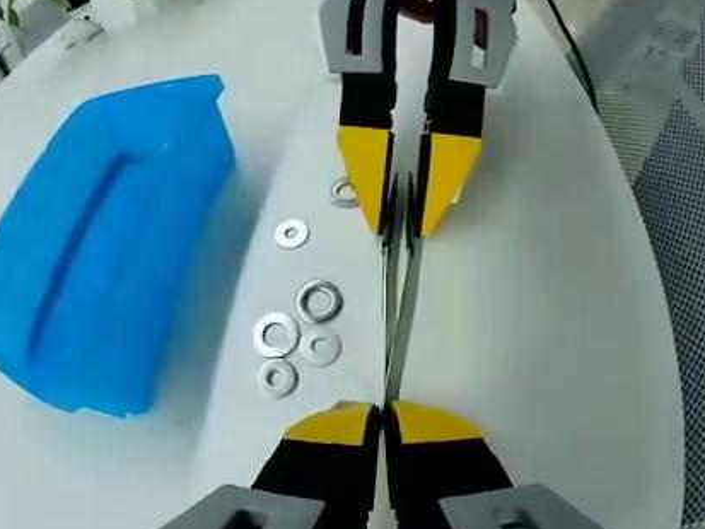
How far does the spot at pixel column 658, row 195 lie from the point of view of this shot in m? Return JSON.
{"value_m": 0.197}
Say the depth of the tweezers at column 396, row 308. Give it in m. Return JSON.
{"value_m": 0.147}
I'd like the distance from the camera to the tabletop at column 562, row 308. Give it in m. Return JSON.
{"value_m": 0.138}
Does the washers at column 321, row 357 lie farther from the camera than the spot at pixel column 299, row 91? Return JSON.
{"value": false}
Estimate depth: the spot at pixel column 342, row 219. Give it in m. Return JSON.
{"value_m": 0.172}
